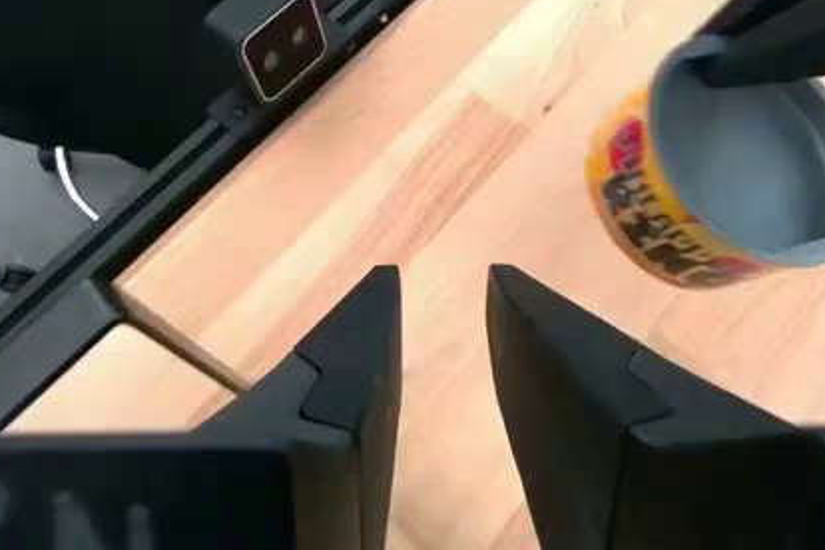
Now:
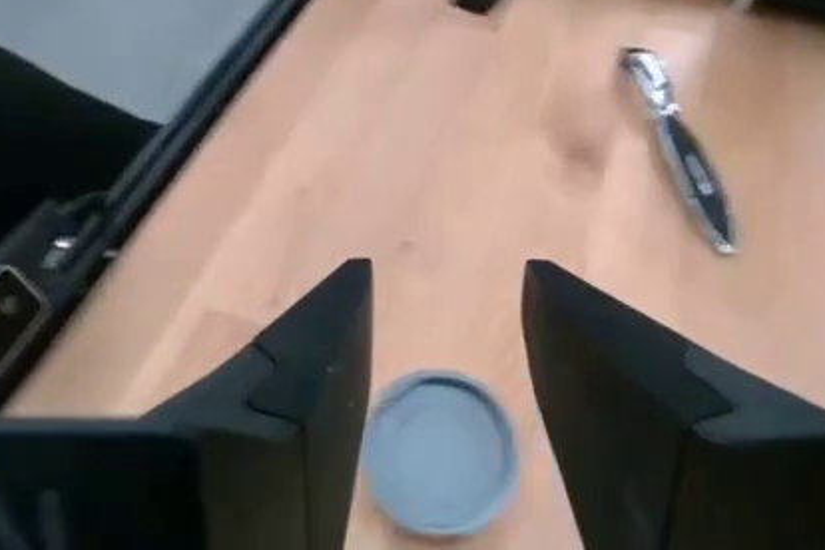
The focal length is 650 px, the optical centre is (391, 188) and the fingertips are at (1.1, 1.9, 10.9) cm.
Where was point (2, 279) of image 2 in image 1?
[300, 6]
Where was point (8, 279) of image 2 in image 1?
[305, 9]
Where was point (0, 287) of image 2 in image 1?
[297, 15]
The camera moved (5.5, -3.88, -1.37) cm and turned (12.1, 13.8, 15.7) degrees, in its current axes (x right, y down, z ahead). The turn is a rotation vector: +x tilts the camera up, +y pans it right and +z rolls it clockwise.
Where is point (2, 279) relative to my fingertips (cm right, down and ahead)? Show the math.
Match in image 1: (300, 6)
Lens distortion: small
With the camera's turn undone = (300, 6) rotated by (-12.1, -13.8, -15.7) degrees = (109, 193)
Disparity in x = 109 - 2 = 107 px
Pixels from centre = 109 - 391 = -282 px
Depth = (focal length * move right - pixels from centre * move ahead) / disparity = (650 * 5.5 - (-282) * (-1.37)) / 107 = (3575 - 386.34) / 107 = 3188.66 / 107 = 29.8 cm
Right of the camera: about -18.0 cm
Down from the camera: about 4.3 cm
Offset = (right, down, depth) - fingertips = (-18.0, 4.3, 29.8) - (1.1, 1.9, 10.9) = (-19.1, 2.4, 18.9) cm
Between the fingers? no
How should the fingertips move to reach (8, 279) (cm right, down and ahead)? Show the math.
Match in image 1: (305, 9)
Lens distortion: small
With the camera's turn undone = (305, 9) rotated by (-12.1, -13.8, -15.7) degrees = (115, 195)
Disparity in x = 115 - 8 = 107 px
Pixels from centre = 115 - 391 = -276 px
Depth = (focal length * move right - pixels from centre * move ahead) / disparity = (650 * 5.5 - (-276) * (-1.37)) / 107 = (3575 - 378.12) / 107 = 3196.88 / 107 = 29.9 cm
Right of the camera: about -17.8 cm
Down from the camera: about 4.3 cm
Offset = (right, down, depth) - fingertips = (-17.8, 4.3, 29.9) - (1.1, 1.9, 10.9) = (-18.9, 2.4, 19.0) cm
Between the fingers? no
